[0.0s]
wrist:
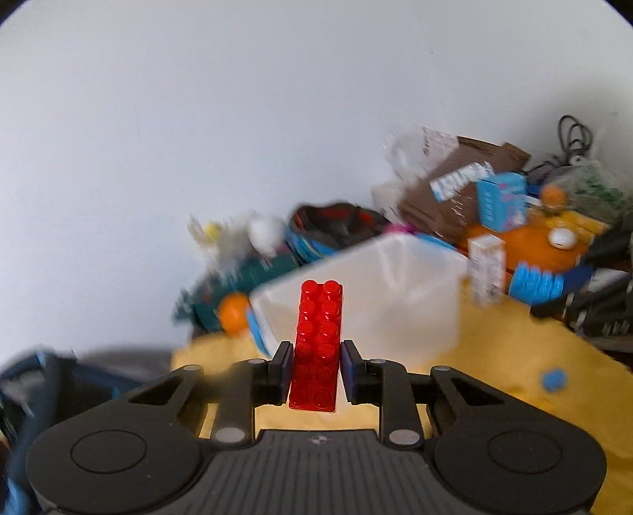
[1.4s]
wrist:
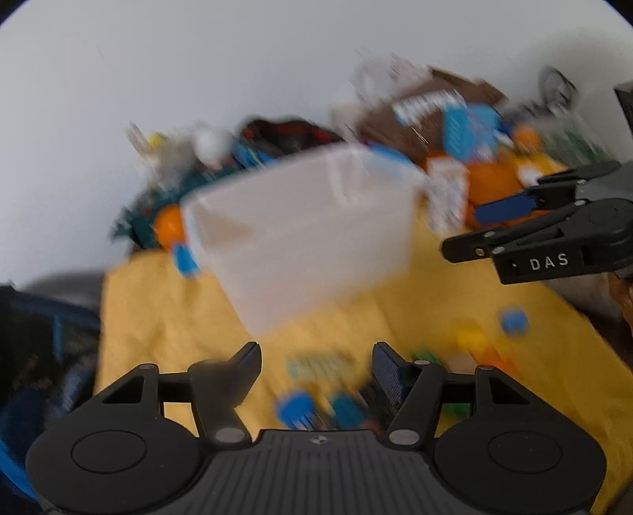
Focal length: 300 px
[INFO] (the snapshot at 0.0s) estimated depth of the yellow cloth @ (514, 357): 33.0cm.
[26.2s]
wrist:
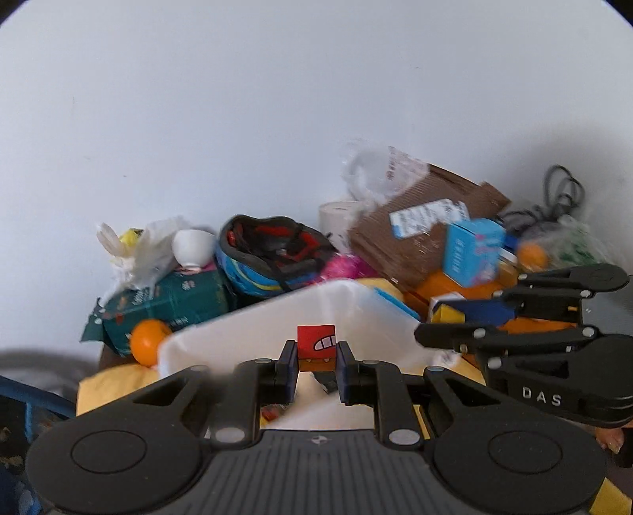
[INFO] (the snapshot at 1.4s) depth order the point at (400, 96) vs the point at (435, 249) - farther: The point at (400, 96).
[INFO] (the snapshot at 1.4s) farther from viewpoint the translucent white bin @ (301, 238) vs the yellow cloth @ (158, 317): The yellow cloth.
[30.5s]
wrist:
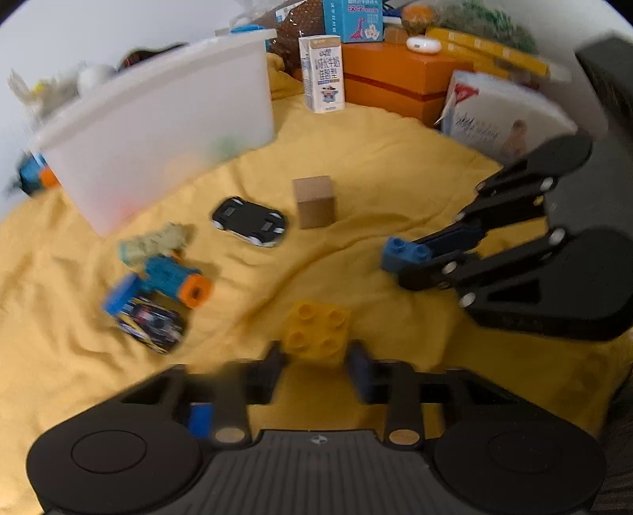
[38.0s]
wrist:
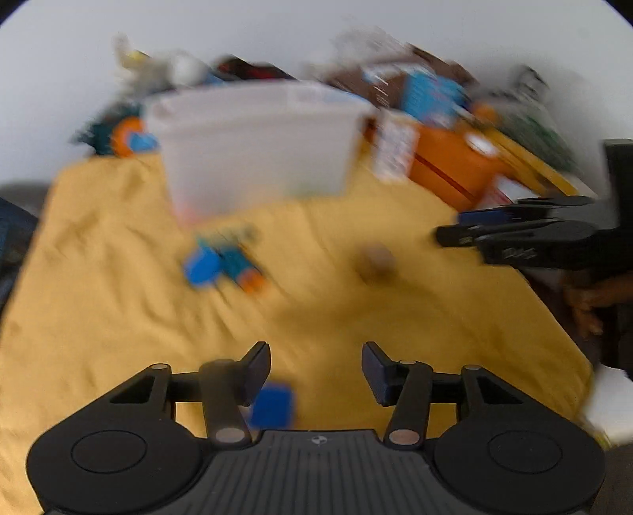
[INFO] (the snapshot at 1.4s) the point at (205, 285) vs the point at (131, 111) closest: The point at (205, 285).
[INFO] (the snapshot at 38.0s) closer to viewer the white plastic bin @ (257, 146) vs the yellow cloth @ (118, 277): The yellow cloth.
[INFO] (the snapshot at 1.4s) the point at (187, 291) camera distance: 40.1cm.
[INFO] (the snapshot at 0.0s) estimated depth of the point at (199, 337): 61.8cm.
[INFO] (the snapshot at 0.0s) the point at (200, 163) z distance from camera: 63.3cm.
